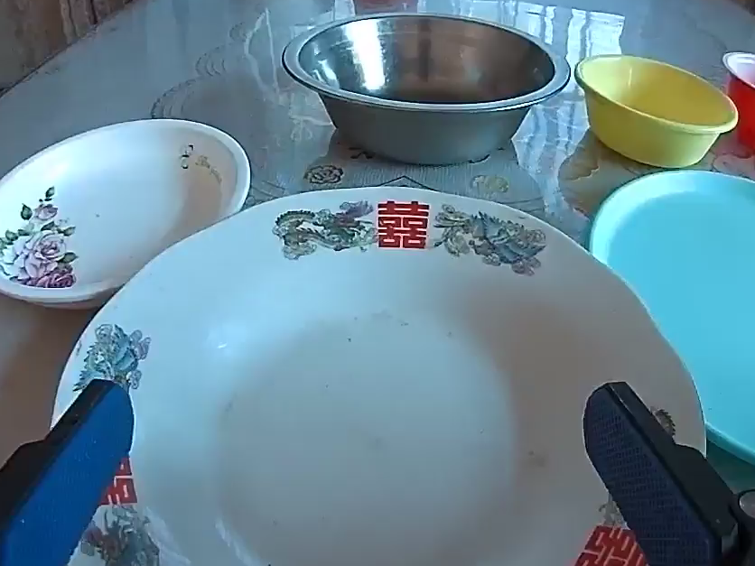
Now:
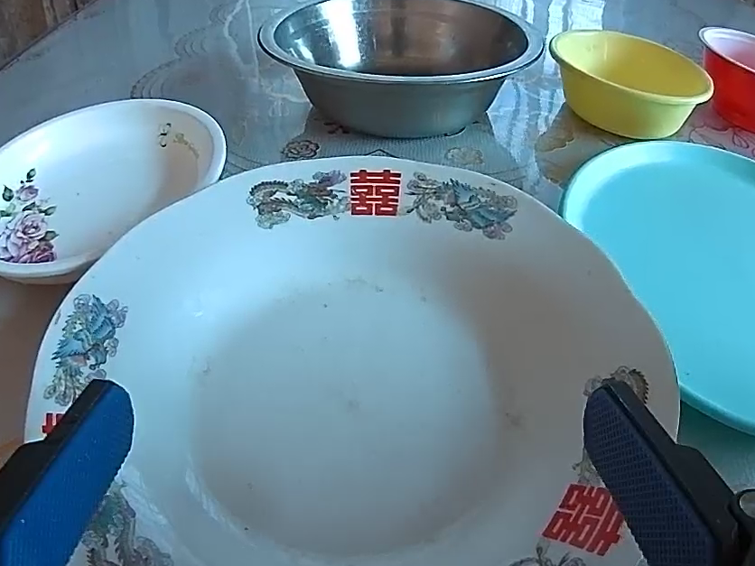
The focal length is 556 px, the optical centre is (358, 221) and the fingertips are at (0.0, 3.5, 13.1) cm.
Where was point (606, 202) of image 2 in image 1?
[632, 234]
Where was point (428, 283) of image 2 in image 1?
[455, 318]
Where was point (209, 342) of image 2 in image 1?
[232, 377]
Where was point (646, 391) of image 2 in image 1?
[673, 432]
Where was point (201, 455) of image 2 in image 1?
[225, 492]
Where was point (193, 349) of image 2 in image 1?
[217, 384]
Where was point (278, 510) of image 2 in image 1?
[303, 547]
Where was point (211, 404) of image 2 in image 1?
[235, 441]
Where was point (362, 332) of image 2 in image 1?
[388, 368]
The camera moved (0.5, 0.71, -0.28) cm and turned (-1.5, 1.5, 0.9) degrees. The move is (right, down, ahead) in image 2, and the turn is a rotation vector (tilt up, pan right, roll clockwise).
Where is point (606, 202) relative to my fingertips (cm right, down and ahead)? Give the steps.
In image 1: (632, 234)
Lens distortion: too large to triangulate
Estimated depth ≈ 26.6 cm
Right of the camera ≈ 12.8 cm
Down from the camera ≈ -1.0 cm
Offset = (right, down, depth) - fingertips = (12.8, -1.0, 26.6) - (0.0, 3.5, 13.1) = (12.8, -4.5, 13.5) cm
Is that point where the fingertips would close? no
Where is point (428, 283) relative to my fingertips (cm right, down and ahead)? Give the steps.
In image 1: (455, 318)
Lens distortion: too large to triangulate
Estimated depth ≈ 21.3 cm
Right of the camera = (x - centre x) * depth / focal length = (428 - 358) * 21.3 / 556 = 2.7 cm
Down from the camera = (y - centre y) * depth / focal length = (283 - 221) * 21.3 / 556 = 2.4 cm
Offset = (right, down, depth) - fingertips = (2.7, 2.4, 21.3) - (0.0, 3.5, 13.1) = (2.7, -1.1, 8.2) cm
Is that point where the fingertips would close? no
